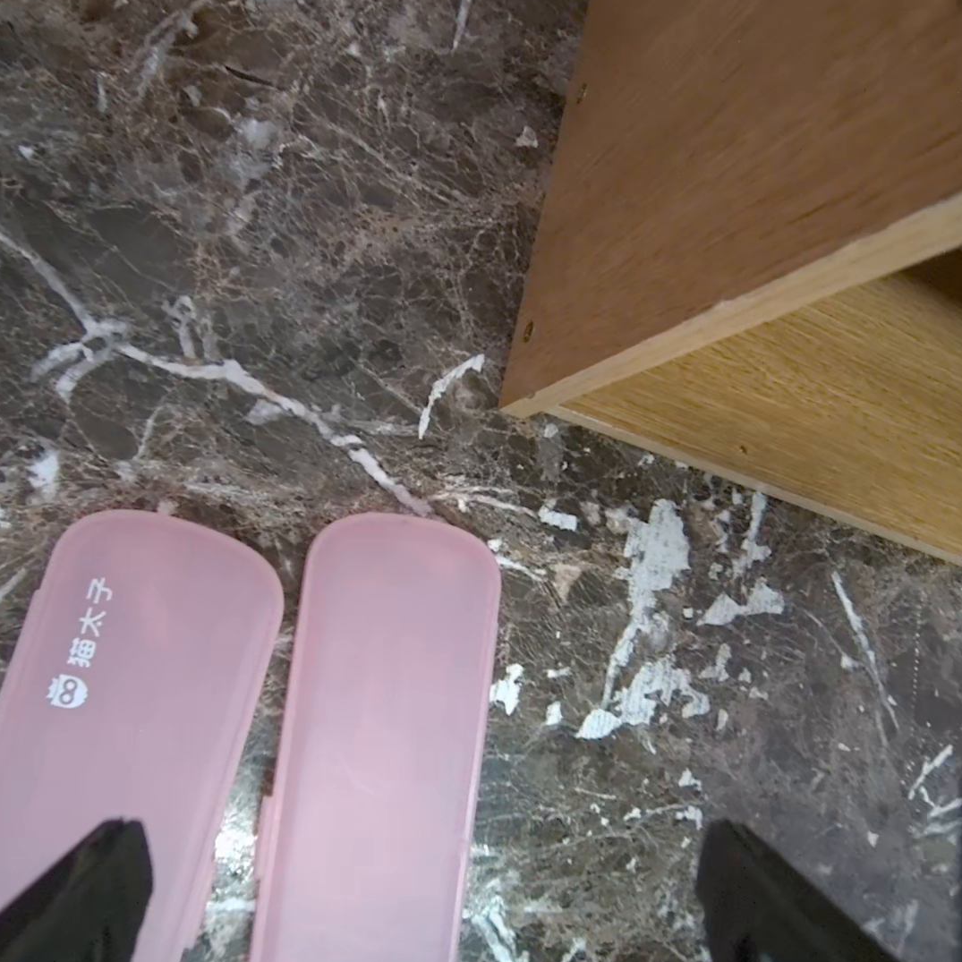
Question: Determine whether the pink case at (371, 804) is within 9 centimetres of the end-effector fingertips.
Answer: No

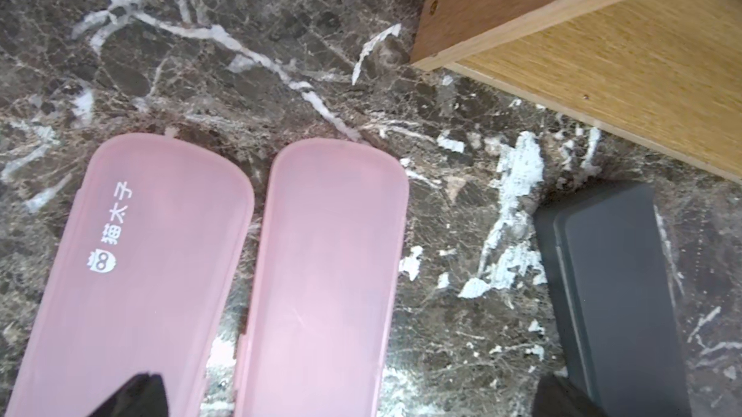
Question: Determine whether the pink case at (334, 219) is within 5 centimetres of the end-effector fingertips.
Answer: No

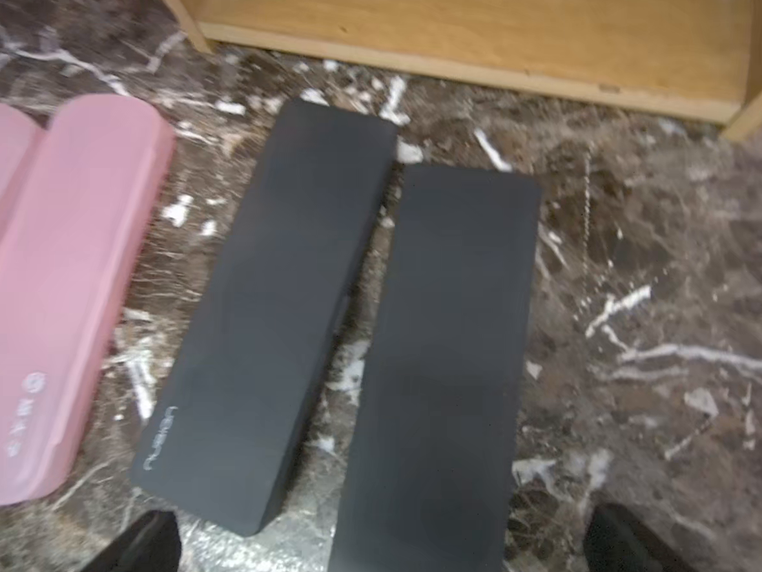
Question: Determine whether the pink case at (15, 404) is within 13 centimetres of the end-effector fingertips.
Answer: No

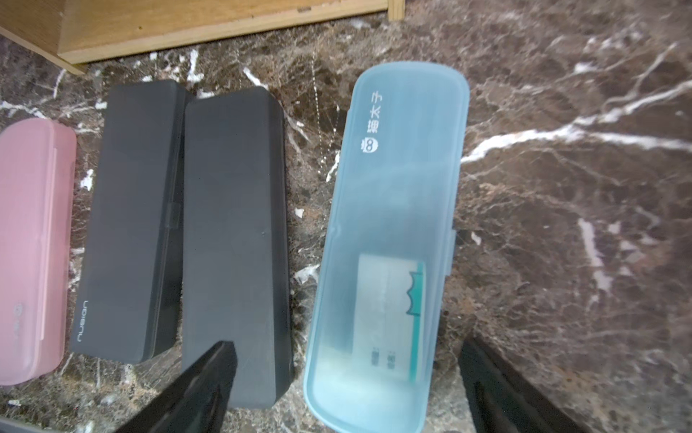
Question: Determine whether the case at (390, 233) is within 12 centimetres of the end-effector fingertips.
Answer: Yes

